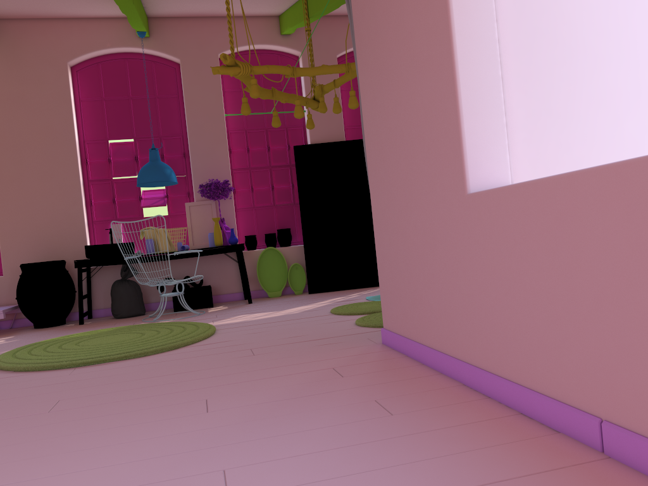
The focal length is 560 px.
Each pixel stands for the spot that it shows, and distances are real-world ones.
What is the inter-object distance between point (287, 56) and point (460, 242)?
263 inches

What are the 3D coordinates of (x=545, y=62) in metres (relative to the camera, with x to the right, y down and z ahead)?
(1.09, -0.92, 2.75)

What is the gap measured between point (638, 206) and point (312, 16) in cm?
553

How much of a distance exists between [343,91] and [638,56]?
624cm

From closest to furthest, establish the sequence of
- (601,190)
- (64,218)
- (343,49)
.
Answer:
(601,190) → (64,218) → (343,49)

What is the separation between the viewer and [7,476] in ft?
7.09

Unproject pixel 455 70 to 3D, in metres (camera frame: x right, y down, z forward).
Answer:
(0.60, -0.82, 2.57)

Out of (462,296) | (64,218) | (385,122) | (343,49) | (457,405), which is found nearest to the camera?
(457,405)

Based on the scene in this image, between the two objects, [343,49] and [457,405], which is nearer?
[457,405]

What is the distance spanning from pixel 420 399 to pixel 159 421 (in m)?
1.24

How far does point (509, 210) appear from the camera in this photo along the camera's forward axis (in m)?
2.24

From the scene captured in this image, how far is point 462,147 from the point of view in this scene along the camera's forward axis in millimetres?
2573

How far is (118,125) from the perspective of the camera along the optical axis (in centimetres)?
804

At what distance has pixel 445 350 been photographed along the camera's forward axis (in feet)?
9.75

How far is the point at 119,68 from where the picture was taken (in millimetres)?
8043

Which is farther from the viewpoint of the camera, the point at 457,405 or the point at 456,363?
the point at 456,363

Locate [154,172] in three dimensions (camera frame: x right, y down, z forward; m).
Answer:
(-2.15, -0.98, 7.11)

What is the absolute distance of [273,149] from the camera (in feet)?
28.0

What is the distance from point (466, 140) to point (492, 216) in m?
0.42

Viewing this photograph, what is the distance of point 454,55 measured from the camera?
2.56 metres

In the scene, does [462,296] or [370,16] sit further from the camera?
[370,16]

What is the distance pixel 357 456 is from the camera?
201cm

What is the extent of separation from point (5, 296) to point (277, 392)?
6060 millimetres
